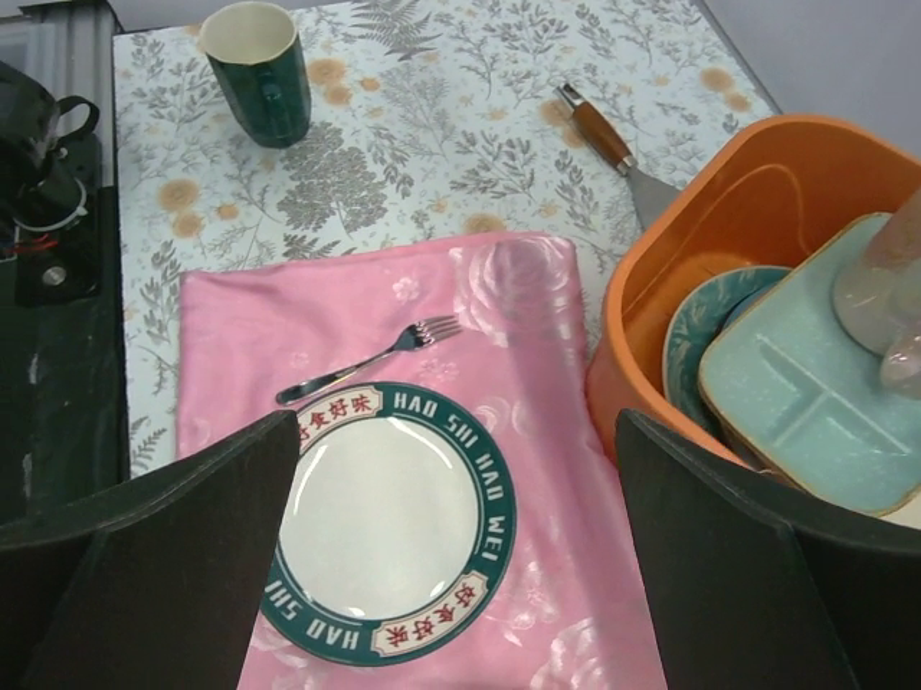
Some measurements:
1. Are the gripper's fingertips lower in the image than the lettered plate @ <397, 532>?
No.
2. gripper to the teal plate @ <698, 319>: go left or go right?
right
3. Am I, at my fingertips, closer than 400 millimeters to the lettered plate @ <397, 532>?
Yes.
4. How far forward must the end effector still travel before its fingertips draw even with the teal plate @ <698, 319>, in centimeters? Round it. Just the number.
23
